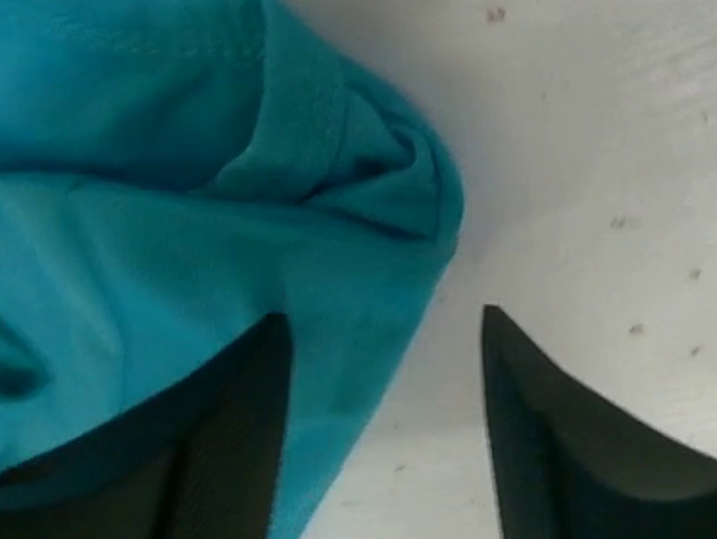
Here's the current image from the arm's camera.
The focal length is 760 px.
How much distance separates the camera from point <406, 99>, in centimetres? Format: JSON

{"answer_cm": 13.9}

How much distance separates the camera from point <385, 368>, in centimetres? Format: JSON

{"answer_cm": 17.5}

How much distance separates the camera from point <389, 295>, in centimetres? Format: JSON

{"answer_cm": 15.7}

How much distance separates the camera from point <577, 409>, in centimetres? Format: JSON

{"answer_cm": 9.4}

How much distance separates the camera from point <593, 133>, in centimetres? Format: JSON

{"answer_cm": 13.7}

